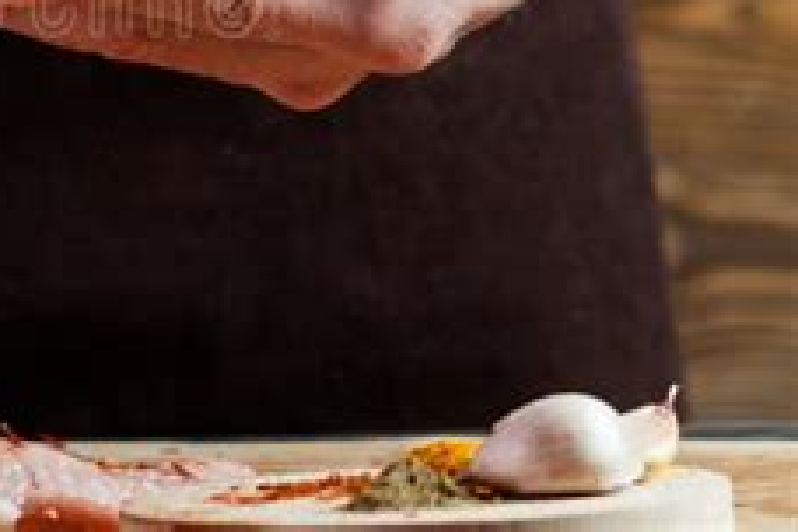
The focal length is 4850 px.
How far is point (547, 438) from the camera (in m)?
0.939
